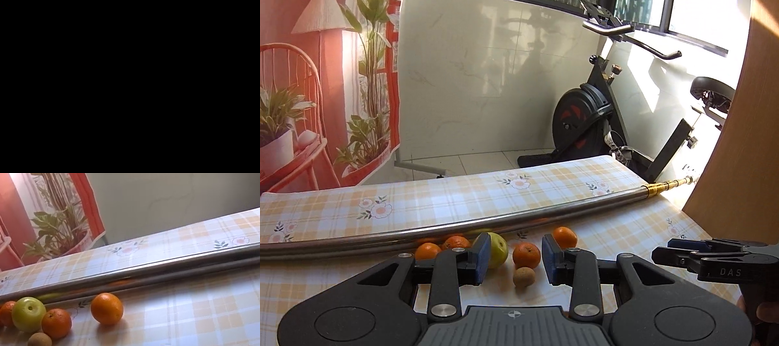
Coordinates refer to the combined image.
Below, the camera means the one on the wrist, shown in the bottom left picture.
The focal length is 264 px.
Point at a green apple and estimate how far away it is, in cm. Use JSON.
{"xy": [27, 313], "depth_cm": 32.4}
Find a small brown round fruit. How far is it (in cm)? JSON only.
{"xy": [39, 342], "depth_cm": 29.6}
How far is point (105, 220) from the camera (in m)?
1.435
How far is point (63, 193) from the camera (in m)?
1.092
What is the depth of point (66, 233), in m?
1.137
